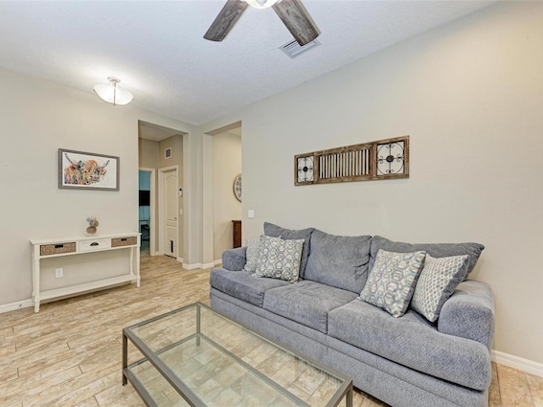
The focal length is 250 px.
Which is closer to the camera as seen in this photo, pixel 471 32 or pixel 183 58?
pixel 471 32

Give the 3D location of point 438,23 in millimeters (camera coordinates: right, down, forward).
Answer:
(1420, -1534, 2133)

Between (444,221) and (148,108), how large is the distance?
4203 mm

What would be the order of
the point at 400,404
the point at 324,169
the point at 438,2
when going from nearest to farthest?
1. the point at 400,404
2. the point at 438,2
3. the point at 324,169

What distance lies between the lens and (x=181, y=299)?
3.19m

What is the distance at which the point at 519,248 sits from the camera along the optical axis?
6.00 feet

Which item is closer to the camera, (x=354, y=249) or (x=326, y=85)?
(x=354, y=249)

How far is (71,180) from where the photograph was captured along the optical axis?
328cm

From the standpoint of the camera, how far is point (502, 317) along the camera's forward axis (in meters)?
1.90

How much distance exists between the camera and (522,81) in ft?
6.01

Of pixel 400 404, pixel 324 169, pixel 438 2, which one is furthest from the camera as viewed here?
pixel 324 169

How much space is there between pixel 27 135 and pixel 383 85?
4054 mm

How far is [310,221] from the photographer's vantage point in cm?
304

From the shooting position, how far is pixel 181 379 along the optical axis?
1.31m

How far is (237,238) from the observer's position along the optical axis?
17.0 feet

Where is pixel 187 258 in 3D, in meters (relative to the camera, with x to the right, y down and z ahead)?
(-1.58, 1.02, 4.70)

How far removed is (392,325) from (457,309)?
36 centimetres

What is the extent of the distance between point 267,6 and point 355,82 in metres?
1.56

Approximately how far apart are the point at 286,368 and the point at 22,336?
2514 millimetres

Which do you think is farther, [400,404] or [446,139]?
[446,139]

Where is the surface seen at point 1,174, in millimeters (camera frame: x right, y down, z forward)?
(-3029, -323, 2801)

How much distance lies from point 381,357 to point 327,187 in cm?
178

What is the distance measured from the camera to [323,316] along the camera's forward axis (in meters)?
1.78
